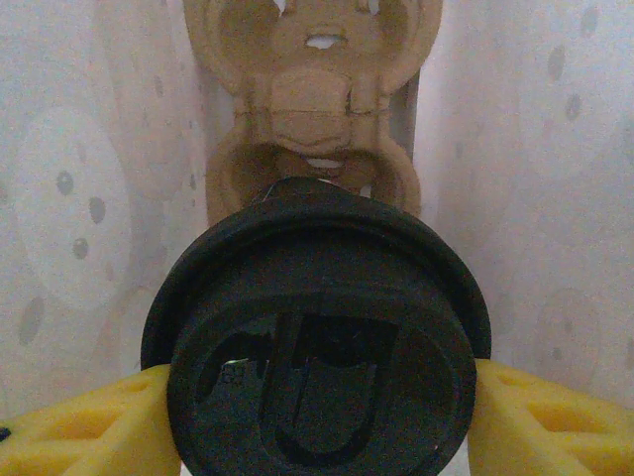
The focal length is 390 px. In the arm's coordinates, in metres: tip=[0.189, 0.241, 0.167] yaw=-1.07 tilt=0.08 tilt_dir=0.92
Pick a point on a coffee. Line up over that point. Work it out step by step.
Coffee: at (322, 367)
Going straight down, the gripper lands at: (322, 385)
Gap right in the picture ≈ 0.001 m
Gap up in the picture ≈ 0.016 m
Picture right, in the arm's axes = (cos(yaw), sin(yaw)) = (cos(-1.07), sin(-1.07)) = (0.480, -0.877)
Picture up, in the arm's axes = (-sin(yaw), cos(yaw)) = (0.877, 0.480)
Move = gap right * picture right + gap up * picture up = 0.001 * (0.480, -0.877) + 0.016 * (0.877, 0.480) = (0.015, 0.007) m
New position = tip + move = (0.189, 0.241) + (0.015, 0.007) = (0.204, 0.248) m
Distance to move = sqrt(0.015^2 + 0.007^2) = 0.017 m
Lined up to begin with (within 0.02 m)? 0.017 < 0.02, so yes
